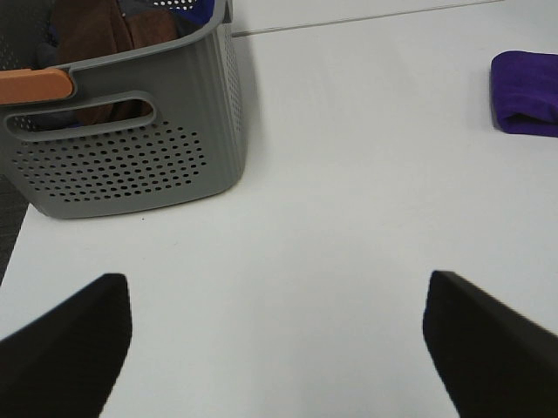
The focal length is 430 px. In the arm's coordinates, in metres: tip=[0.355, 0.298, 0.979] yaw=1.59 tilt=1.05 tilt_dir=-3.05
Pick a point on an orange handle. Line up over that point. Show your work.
Orange handle: at (22, 86)
Going straight down, the gripper lands: below the picture
Offset right in the picture ≈ -0.197 m
Offset up in the picture ≈ 0.212 m
Picture right, in the arm's axes = (cos(yaw), sin(yaw)) = (cos(1.59), sin(1.59)) = (-0.019, 1.000)
Picture up, in the arm's axes = (-sin(yaw), cos(yaw)) = (-1.000, -0.019)
Move = offset right · picture right + offset up · picture up = -0.197 · (-0.019, 1.000) + 0.212 · (-1.000, -0.019) = (-0.208, -0.201) m
Target = tip + move = (0.355, 0.298) + (-0.208, -0.201) = (0.147, 0.097) m
Length of the move = √((-0.208)² + (-0.201)²) = 0.289 m
Lined up to begin with (within 0.02 m)? 0.289 ≥ 0.02, so no
